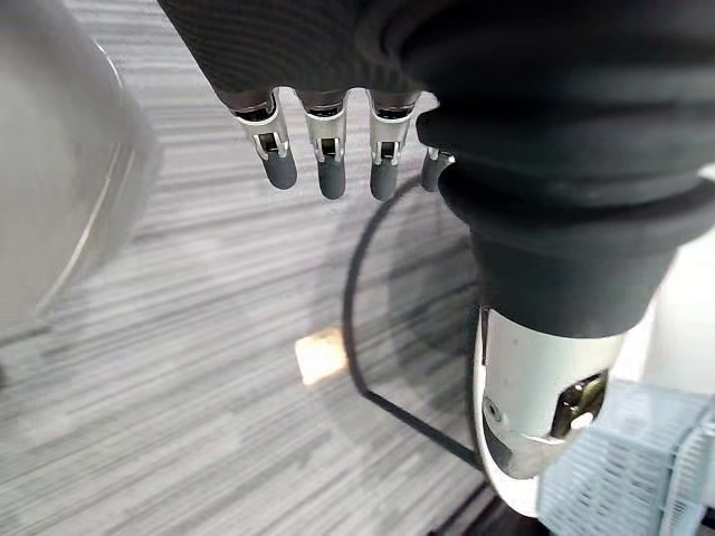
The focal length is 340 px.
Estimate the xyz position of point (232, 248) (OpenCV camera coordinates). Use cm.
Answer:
(-24.5, -5.5, 61.6)

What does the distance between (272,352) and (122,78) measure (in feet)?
1.675

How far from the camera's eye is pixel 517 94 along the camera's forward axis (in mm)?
51

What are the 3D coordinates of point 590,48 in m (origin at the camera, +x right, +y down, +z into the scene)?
(0.028, -0.029, 0.043)

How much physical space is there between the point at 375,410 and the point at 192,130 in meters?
0.713

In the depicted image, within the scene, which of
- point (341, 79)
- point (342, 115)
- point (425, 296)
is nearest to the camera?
point (341, 79)

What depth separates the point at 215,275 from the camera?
0.604 meters

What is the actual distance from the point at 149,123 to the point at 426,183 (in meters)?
0.550

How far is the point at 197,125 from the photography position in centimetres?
56.0

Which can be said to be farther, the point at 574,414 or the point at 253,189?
the point at 253,189

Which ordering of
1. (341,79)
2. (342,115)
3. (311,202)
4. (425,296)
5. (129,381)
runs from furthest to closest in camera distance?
(425,296)
(311,202)
(129,381)
(342,115)
(341,79)

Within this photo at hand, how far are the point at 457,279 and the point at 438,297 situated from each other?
8.6 cm

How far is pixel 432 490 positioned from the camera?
100.4 cm

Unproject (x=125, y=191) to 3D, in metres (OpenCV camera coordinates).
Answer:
(-0.369, -0.133, 0.516)

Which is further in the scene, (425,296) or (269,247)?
(425,296)

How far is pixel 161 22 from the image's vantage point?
1.700ft

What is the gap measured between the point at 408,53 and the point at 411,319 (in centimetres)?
84.3

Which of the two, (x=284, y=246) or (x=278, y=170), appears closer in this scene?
(x=278, y=170)

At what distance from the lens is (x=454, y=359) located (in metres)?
0.995

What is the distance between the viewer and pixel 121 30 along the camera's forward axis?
49.0 centimetres

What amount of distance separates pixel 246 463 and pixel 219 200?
513 mm

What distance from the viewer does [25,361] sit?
0.474m

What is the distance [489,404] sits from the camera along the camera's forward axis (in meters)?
0.105
